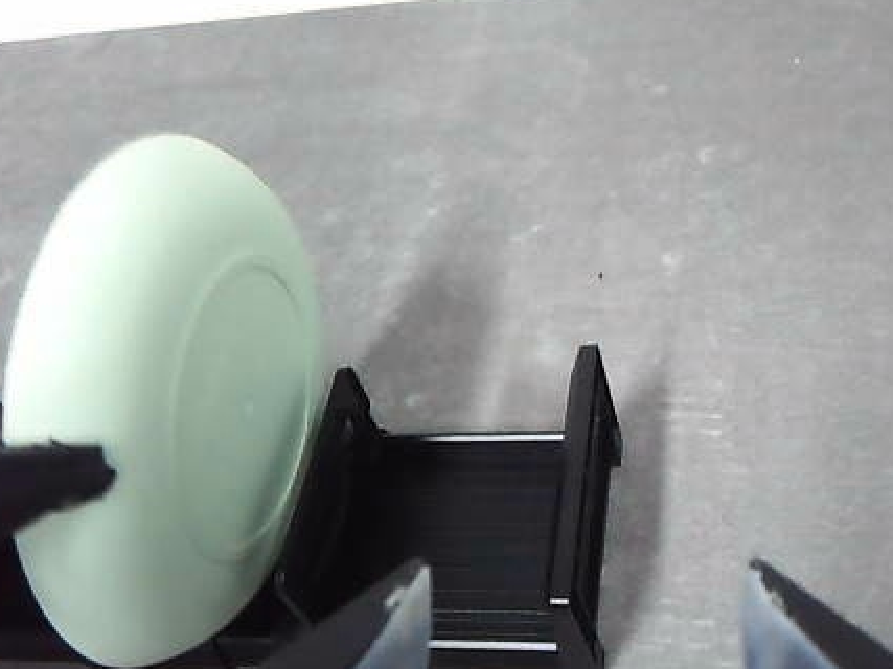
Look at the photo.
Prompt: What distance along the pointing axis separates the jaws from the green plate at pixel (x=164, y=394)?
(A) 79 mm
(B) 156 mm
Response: B

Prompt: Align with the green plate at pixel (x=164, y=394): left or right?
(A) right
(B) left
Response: B

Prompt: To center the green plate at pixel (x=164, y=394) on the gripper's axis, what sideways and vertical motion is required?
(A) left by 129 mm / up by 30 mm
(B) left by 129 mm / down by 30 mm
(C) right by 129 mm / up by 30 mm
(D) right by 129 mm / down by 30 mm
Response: B

